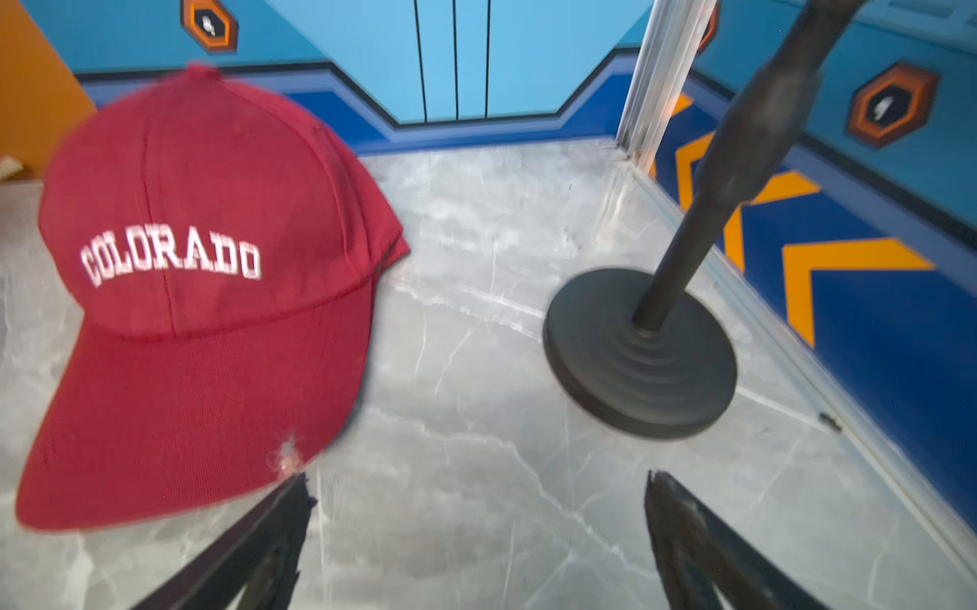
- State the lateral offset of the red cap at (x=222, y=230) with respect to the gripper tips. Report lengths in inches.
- left by 5.0 in
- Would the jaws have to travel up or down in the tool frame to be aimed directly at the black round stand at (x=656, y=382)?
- down
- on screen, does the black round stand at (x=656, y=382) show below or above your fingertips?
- above
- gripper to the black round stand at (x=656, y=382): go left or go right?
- right
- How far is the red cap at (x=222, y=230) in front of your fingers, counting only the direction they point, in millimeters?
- 102 mm
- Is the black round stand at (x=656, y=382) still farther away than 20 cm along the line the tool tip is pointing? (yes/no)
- no
